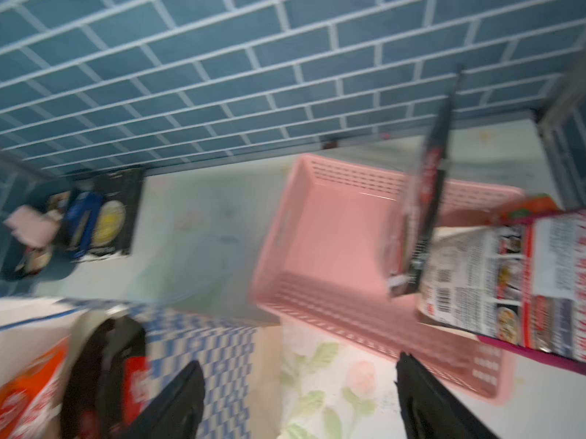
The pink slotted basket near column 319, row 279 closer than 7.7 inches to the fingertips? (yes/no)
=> no
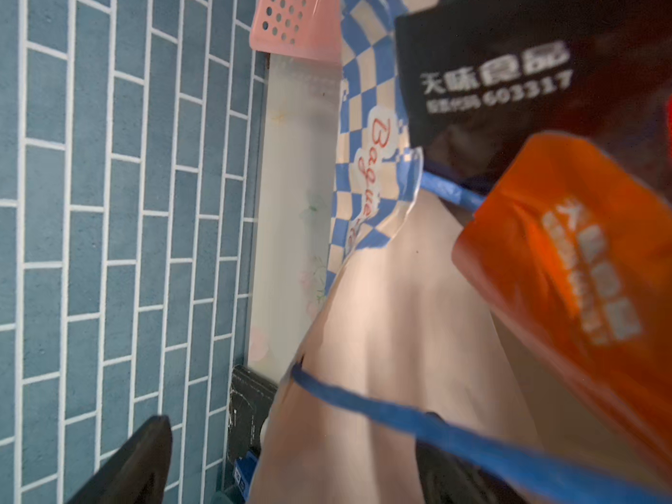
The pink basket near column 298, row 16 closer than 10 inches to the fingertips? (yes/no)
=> no
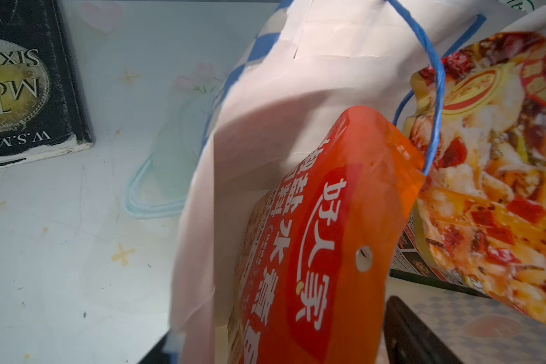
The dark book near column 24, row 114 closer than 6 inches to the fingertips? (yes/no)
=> no
